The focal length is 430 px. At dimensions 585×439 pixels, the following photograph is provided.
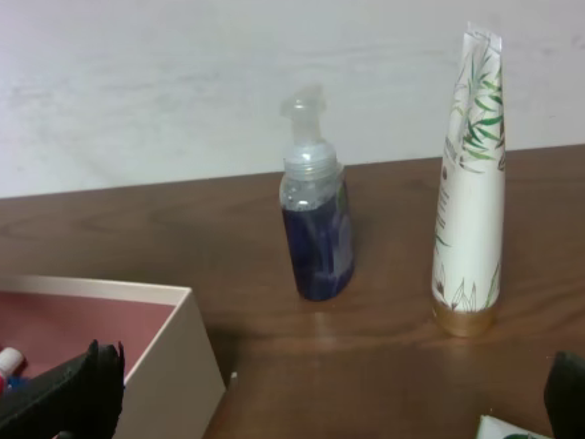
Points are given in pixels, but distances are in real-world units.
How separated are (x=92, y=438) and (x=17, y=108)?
623mm

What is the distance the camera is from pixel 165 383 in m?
0.231

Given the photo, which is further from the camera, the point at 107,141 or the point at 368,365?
the point at 107,141

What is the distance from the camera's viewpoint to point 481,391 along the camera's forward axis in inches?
10.52

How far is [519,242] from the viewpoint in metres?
0.395

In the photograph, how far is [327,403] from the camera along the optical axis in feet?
0.924

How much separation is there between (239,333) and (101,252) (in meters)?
0.230

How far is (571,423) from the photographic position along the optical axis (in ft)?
0.264

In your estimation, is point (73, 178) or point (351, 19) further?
point (73, 178)

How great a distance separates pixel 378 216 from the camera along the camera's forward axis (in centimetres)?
47.9

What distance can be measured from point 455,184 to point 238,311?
0.697ft

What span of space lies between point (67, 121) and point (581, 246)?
24.58 inches

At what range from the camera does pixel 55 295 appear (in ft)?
0.963

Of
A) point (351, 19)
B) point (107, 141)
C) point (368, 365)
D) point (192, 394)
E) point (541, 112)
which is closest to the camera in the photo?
point (192, 394)

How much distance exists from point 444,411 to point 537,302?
0.131m

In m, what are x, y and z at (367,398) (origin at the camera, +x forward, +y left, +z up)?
(0.279, -0.050, -0.118)

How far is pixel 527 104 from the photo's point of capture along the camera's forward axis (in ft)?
1.749

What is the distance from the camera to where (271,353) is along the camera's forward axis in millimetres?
329

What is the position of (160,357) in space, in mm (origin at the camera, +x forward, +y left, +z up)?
(228, 68, -71)

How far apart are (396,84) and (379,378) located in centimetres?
37.5

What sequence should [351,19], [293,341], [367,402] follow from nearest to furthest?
1. [367,402]
2. [293,341]
3. [351,19]

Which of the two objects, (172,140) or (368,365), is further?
(172,140)

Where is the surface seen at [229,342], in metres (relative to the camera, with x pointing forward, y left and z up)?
(0.346, 0.049, -0.097)
